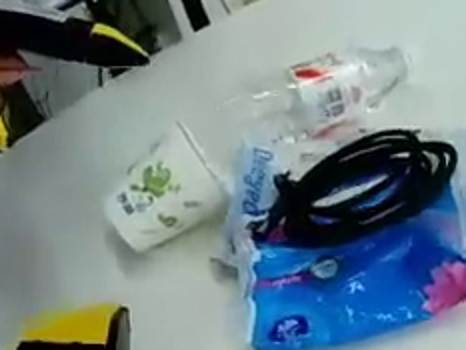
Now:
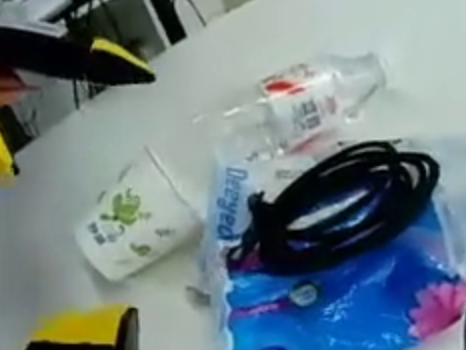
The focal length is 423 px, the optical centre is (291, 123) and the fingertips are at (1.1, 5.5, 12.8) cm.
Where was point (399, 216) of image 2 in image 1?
[417, 198]
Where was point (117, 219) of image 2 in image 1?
[146, 190]
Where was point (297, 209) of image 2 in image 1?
[319, 190]
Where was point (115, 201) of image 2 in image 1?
[145, 173]
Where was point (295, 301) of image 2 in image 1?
[316, 274]
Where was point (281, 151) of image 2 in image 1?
[304, 135]
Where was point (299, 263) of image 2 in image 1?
[321, 237]
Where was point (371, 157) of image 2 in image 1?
[393, 143]
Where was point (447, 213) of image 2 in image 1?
[462, 197]
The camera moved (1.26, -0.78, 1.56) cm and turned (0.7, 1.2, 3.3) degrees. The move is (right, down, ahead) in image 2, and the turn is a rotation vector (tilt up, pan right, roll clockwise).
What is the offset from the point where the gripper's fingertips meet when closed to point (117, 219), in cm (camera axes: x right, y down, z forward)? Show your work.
In image 1: (146, 190)
Lens distortion: too large to triangulate
Depth by eye ≈ 25.1 cm
Right of the camera ≈ -11.3 cm
Down from the camera ≈ 6.2 cm
Offset = (right, down, depth) - fingertips = (-11.3, 6.2, 25.1) - (1.1, 5.5, 12.8) = (-12.4, 0.7, 12.3) cm
If I closed now, would that point be between the fingertips? no
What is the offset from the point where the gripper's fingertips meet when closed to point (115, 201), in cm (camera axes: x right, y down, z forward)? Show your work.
In image 1: (145, 173)
Lens distortion: too large to triangulate
Depth by eye ≈ 25.6 cm
Right of the camera ≈ -11.6 cm
Down from the camera ≈ 5.1 cm
Offset = (right, down, depth) - fingertips = (-11.6, 5.1, 25.6) - (1.1, 5.5, 12.8) = (-12.7, -0.4, 12.8) cm
If I closed now, would that point be between the fingertips? no
